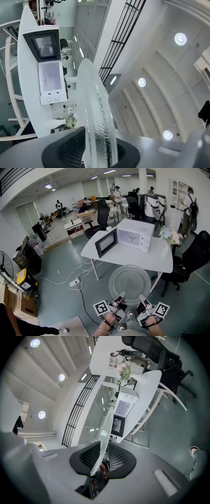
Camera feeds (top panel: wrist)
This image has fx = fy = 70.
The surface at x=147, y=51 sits 13 ft from the camera.
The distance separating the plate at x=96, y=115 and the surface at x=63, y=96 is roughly 2 ft.
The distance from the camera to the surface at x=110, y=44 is 10 ft.
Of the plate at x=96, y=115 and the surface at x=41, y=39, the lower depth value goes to the plate at x=96, y=115.
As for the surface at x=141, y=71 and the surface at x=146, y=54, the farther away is the surface at x=141, y=71.
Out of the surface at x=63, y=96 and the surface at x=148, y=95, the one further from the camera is the surface at x=148, y=95.
